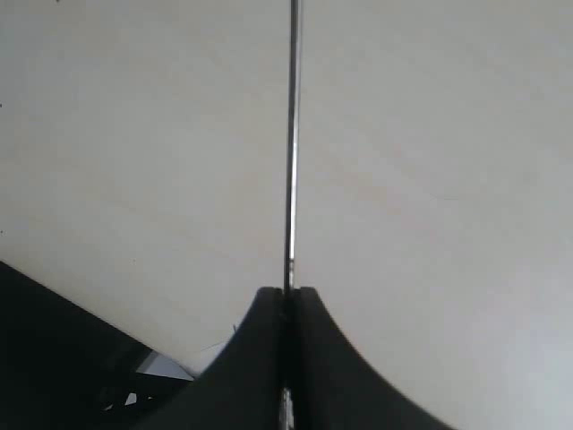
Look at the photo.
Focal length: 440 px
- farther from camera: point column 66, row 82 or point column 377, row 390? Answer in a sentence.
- Of point column 66, row 82 and point column 377, row 390, the one with the larger depth is point column 66, row 82.
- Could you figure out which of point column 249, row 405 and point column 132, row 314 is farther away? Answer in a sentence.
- Of the pair point column 249, row 405 and point column 132, row 314, the one farther out is point column 132, row 314.
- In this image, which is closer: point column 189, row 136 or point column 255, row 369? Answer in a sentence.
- Point column 189, row 136 and point column 255, row 369 differ in depth, and the closer of them is point column 255, row 369.
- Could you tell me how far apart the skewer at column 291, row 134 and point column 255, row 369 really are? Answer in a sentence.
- In the real scene, the skewer at column 291, row 134 and point column 255, row 369 are separated by 23.7 centimeters, point to point.
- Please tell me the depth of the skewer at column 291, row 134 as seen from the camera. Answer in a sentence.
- The distance between the camera and the skewer at column 291, row 134 comes out to 30.2 centimeters.
